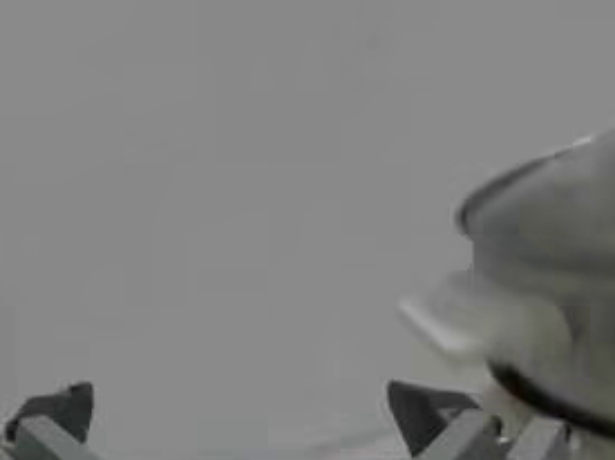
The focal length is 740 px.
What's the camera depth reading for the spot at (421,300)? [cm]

About 34.2 centimeters.

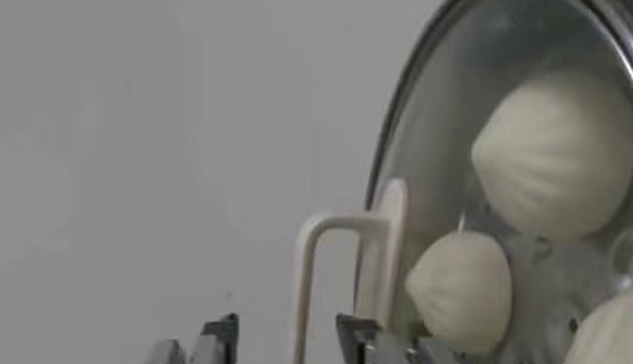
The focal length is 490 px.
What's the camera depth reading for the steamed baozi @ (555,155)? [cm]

About 22.4 centimeters.

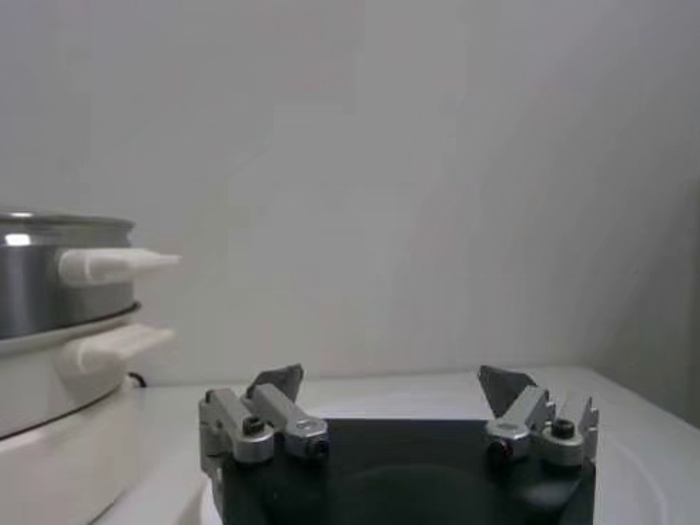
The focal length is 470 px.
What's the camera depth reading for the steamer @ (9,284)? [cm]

About 28.0 centimeters.

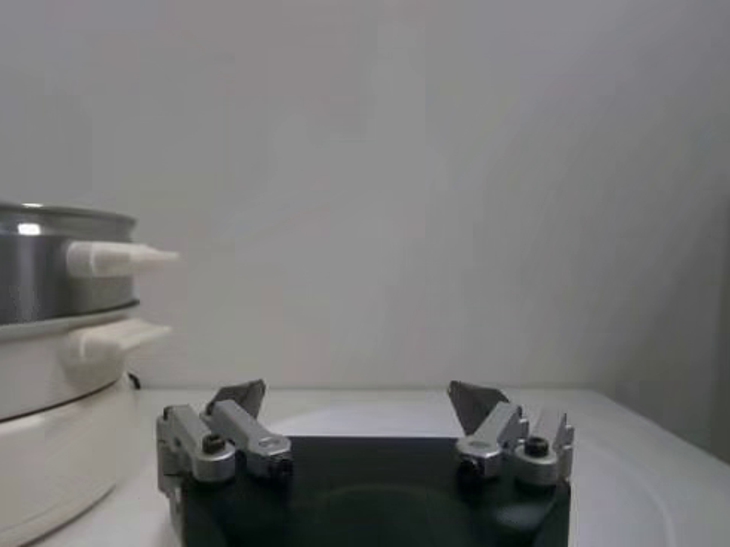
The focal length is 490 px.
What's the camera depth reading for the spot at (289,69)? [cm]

About 66.4 centimeters.

